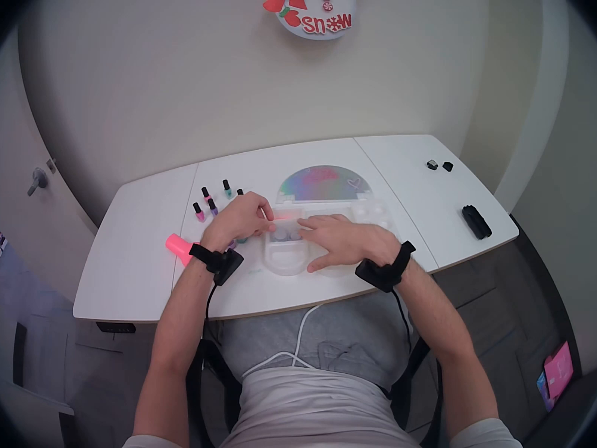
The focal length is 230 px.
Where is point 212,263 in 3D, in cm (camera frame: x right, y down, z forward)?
(-14.2, 6.5, 35.5)

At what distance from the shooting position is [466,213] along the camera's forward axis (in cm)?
51.8

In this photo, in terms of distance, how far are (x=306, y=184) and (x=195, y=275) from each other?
0.41m

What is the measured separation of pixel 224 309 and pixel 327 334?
22.2 cm

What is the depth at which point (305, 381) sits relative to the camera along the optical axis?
337 millimetres

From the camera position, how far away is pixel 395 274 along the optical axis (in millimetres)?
309

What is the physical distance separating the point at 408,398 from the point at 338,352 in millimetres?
305

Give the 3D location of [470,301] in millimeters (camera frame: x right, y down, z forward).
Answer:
(1036, 462, 1037)

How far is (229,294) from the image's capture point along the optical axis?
0.46 m

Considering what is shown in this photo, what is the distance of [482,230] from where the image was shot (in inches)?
18.50

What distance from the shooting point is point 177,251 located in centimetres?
48.3

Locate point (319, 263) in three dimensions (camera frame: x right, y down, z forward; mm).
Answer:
(37, 68, 395)

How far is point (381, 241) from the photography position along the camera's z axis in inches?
12.57

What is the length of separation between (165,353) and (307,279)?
0.31 metres

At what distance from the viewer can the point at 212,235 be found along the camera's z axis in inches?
14.43

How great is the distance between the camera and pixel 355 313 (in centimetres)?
46.9

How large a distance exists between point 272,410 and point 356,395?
0.15m

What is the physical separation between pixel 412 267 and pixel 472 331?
1000 millimetres
